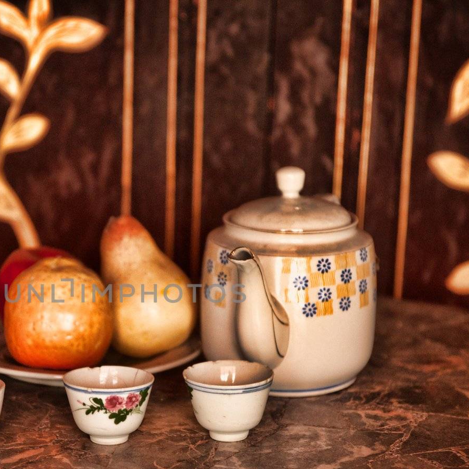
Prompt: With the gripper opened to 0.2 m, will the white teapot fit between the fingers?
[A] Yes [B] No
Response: A

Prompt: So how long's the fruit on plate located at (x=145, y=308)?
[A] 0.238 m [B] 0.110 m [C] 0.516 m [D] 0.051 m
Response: B

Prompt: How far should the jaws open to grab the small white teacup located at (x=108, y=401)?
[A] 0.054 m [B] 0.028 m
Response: A

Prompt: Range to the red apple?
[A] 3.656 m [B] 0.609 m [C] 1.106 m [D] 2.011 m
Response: C

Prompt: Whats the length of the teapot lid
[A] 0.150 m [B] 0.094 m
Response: B

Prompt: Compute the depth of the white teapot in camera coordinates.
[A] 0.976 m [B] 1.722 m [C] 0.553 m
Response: A

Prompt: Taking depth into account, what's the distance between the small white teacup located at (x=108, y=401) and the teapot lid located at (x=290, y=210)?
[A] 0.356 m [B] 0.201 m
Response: B

